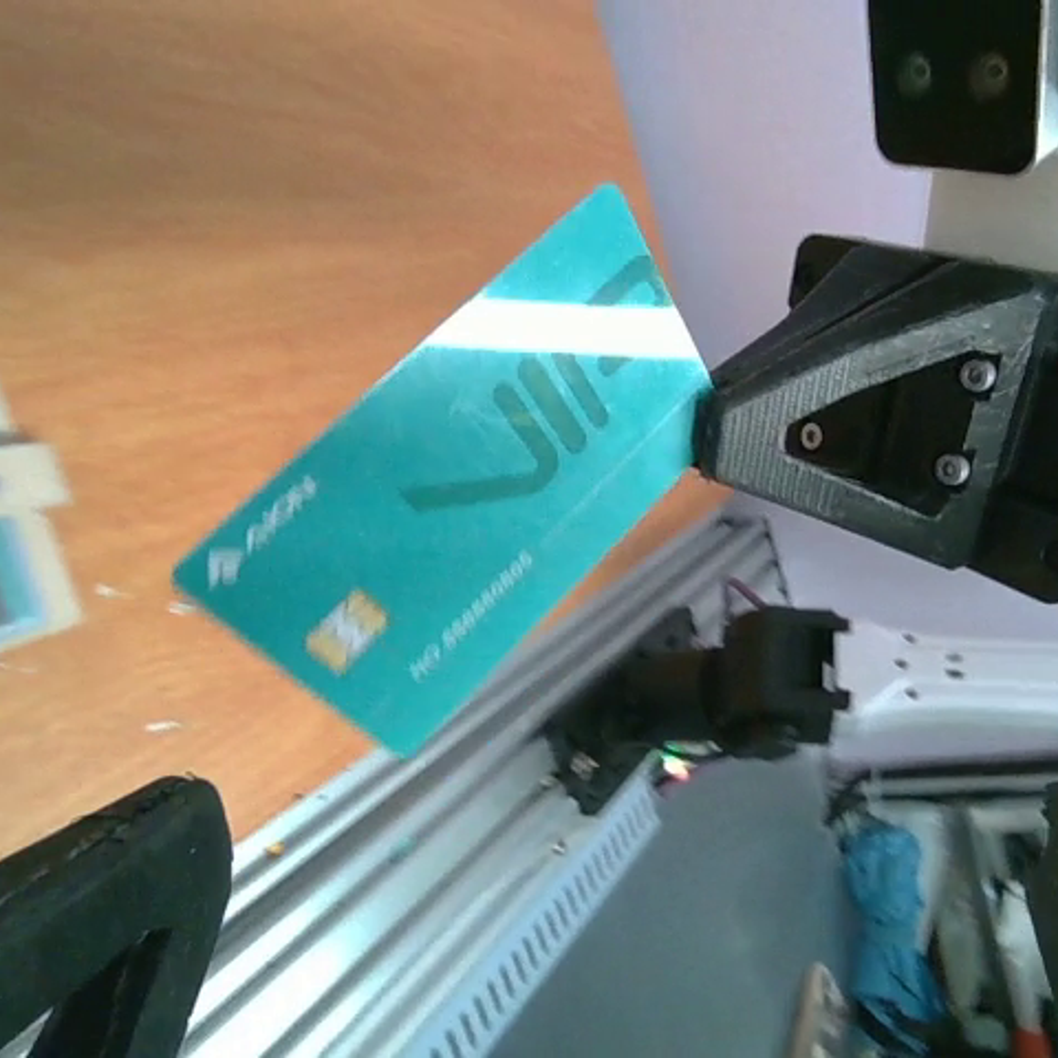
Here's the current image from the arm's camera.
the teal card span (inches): 3.2
